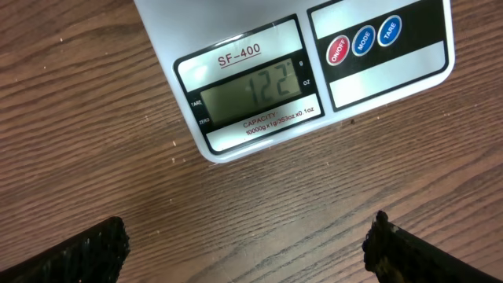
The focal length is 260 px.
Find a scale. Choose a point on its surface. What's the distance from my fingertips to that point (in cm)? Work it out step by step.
Where the fingertips would meet: at (250, 232), depth ≈ 9.5 cm
Scale: at (235, 28), depth ≈ 12.8 cm
Ahead = object depth - fingertip depth = 12.8 - 9.5 = 3.3 cm
Right of the fingertips ≈ -0.8 cm
Down from the fingertips ≈ -9.1 cm
Distance = sqrt(ahead^2 + right^2 + down^2) = sqrt(3.3^2 + (-0.8)^2 + (-9.1)^2) = 9.7 cm
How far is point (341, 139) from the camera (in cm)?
16.3
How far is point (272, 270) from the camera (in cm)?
17.9
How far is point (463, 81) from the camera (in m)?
0.159
